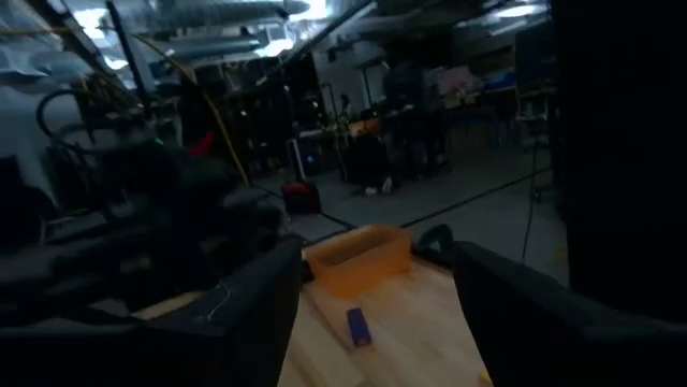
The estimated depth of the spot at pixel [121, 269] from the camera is 0.832 metres.
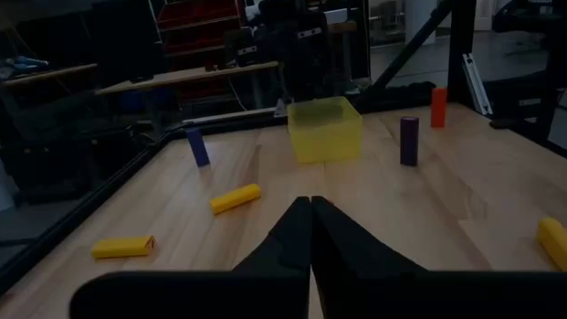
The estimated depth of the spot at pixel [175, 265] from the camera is 0.341 metres.
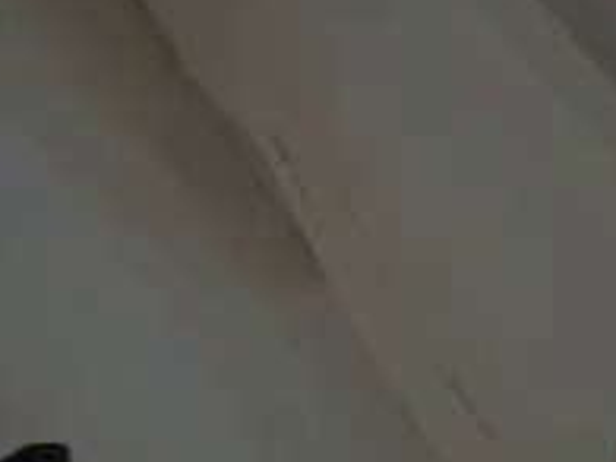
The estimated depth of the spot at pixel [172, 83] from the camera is 0.337 metres.
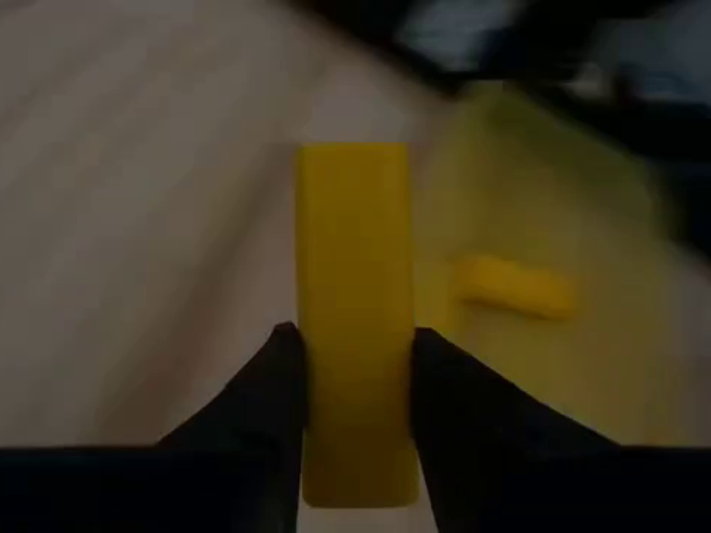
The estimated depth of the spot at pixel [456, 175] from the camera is 0.303 metres.
